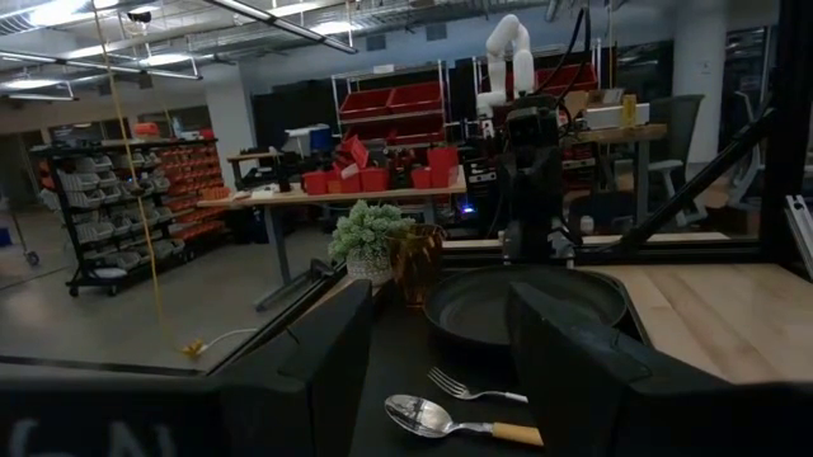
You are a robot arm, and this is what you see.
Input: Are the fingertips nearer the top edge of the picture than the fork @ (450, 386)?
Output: yep
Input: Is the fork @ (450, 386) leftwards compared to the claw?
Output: nope
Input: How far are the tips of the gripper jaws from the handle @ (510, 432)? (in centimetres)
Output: 28.3
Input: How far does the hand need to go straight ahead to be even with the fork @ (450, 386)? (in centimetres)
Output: 24.7
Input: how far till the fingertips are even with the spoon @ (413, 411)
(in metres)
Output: 0.190
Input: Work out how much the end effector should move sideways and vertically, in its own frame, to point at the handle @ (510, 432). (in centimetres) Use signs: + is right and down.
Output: (7.3, 21.7)
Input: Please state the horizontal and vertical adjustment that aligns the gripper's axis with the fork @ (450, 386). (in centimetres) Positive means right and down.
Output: (3.1, 23.8)
